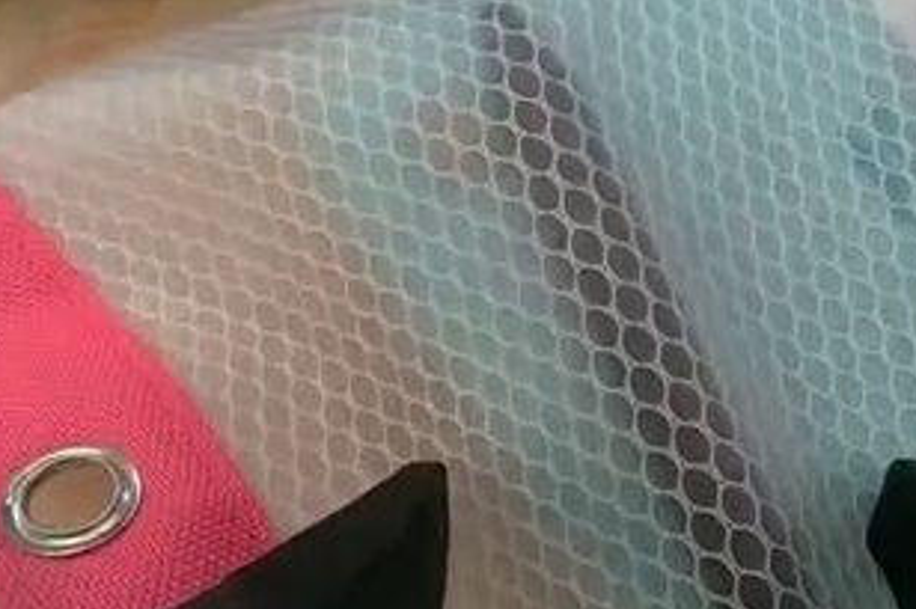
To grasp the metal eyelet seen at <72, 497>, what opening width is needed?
0.017 m.
